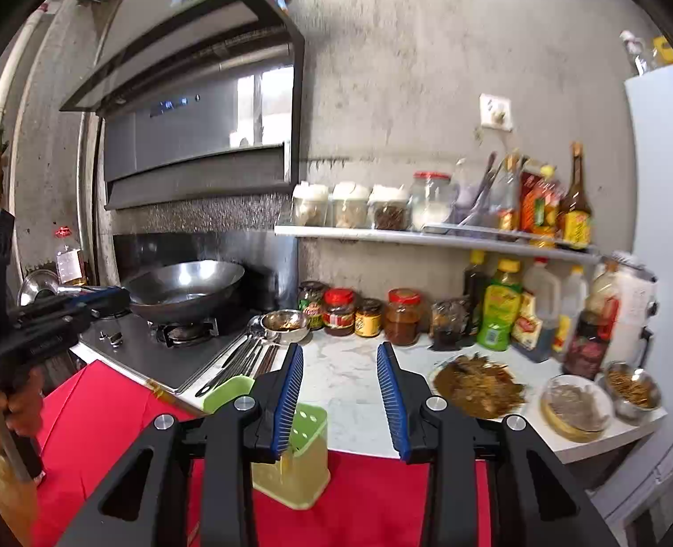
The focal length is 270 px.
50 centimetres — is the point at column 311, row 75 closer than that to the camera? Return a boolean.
False
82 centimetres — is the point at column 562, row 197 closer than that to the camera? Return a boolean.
True
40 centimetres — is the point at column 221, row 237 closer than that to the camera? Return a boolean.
False
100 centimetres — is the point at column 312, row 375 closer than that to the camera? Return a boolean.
True
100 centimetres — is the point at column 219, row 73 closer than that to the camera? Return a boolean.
True
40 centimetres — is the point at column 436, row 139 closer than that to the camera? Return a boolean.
False
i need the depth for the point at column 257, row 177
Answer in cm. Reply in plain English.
By my estimate, the point at column 257, row 177 is 68.5 centimetres from the camera.
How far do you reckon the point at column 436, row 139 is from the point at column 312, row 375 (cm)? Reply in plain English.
From the point at column 436, row 139 to the point at column 312, row 375 it is 62.9 centimetres.
